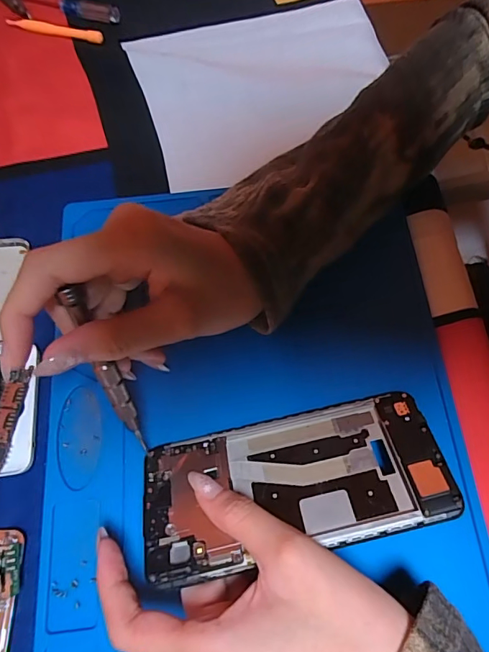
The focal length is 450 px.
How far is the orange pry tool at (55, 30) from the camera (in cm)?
36.4
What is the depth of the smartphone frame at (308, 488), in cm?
22.5
